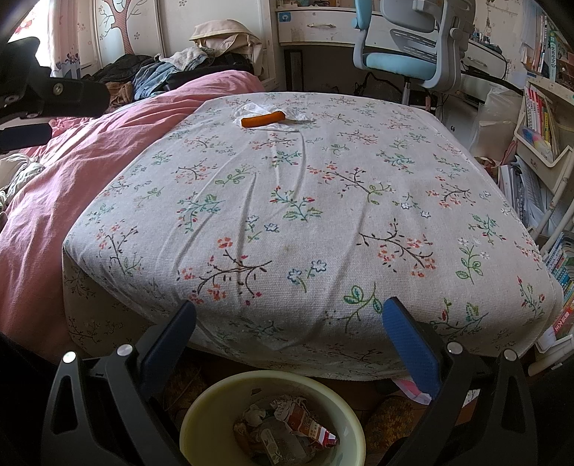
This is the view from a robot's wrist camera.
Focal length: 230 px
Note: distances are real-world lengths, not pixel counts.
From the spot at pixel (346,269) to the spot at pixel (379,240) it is 1.4 inches.
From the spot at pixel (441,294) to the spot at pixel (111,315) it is 13.8 inches.
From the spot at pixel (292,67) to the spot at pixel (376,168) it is 46.9 inches.
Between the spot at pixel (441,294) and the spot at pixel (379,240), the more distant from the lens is the spot at pixel (379,240).
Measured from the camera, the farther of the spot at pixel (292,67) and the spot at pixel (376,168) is the spot at pixel (292,67).
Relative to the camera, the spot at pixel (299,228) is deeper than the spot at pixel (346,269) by 1.1 inches.
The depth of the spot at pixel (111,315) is 8.8 inches.
